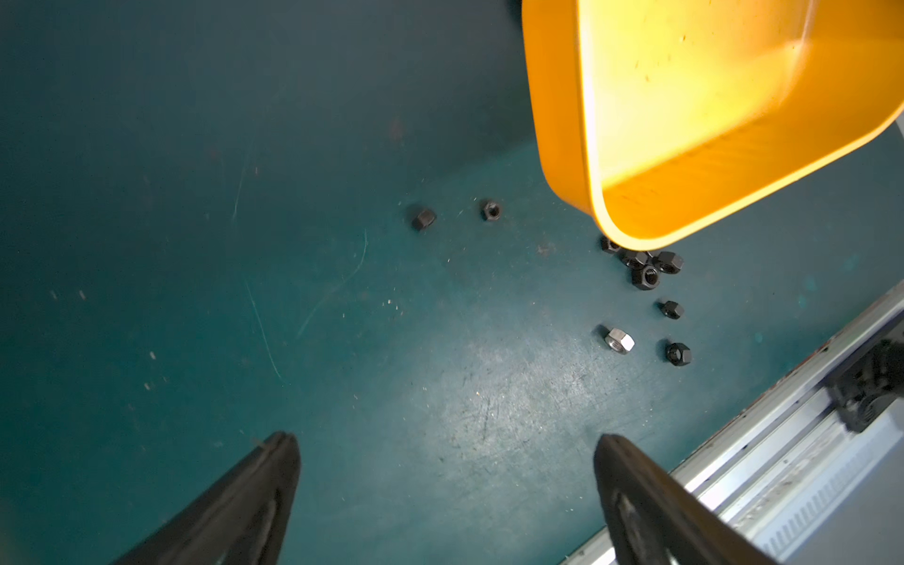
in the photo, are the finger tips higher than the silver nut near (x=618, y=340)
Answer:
No
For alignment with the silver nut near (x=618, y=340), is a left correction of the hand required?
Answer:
No
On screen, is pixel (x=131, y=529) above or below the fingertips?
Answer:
Below
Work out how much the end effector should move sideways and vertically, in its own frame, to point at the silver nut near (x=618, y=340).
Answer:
Right 6.7in / down 4.3in
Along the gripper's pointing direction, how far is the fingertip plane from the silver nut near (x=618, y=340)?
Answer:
7.5in
